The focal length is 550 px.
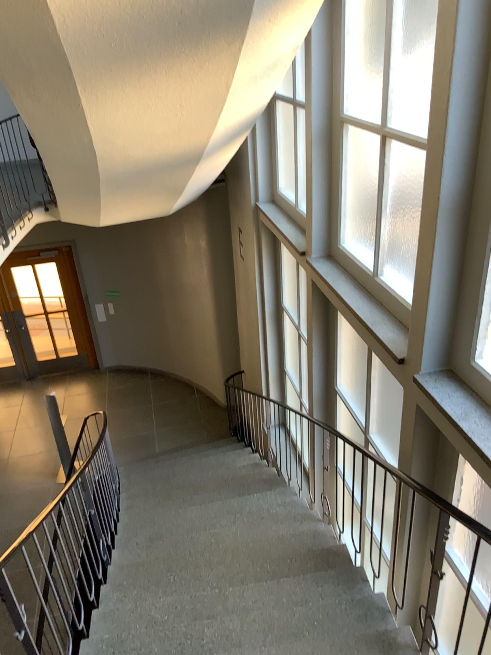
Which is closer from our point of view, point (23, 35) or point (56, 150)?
point (23, 35)

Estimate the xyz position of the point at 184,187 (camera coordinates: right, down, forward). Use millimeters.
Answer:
(-529, -1171, 4785)

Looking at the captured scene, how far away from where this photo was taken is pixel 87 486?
3.87 meters

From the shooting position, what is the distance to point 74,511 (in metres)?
3.17

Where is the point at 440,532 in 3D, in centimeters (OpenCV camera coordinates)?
(107, 116, 298)

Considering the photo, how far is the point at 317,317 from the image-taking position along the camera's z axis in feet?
15.2

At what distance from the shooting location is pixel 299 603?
3029mm

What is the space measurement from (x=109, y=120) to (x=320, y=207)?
1.64 metres

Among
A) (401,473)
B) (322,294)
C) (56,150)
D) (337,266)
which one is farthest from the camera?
(322,294)

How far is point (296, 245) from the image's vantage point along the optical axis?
15.7 ft

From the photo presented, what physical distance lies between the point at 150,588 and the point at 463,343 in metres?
2.34

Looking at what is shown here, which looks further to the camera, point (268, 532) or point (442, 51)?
point (268, 532)

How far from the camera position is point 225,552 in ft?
12.4

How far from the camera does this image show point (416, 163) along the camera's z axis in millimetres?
2723

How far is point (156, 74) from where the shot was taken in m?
2.62

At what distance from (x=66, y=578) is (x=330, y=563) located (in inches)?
66.1

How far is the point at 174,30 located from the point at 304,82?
83.9 inches

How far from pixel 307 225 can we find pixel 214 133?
3.99ft

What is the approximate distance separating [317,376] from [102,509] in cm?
205

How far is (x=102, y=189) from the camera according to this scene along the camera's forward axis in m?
4.44

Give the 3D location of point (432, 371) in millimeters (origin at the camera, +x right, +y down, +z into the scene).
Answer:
(918, 247, 2666)

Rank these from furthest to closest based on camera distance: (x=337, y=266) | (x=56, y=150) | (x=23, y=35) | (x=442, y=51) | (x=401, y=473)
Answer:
(x=337, y=266) → (x=56, y=150) → (x=401, y=473) → (x=23, y=35) → (x=442, y=51)

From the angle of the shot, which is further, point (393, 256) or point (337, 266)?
point (337, 266)
